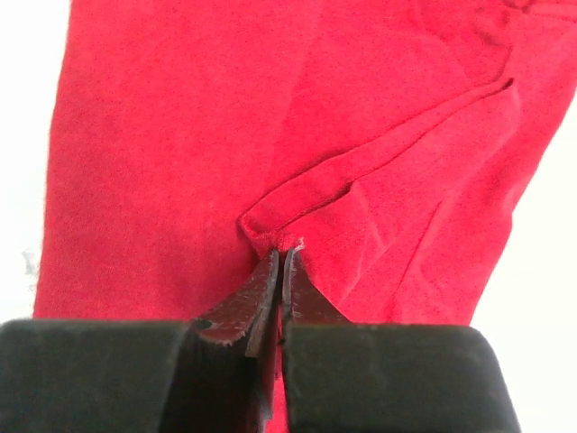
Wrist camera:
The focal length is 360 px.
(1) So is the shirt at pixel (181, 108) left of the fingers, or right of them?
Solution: left
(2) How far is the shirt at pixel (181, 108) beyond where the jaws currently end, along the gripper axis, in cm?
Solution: 4.1
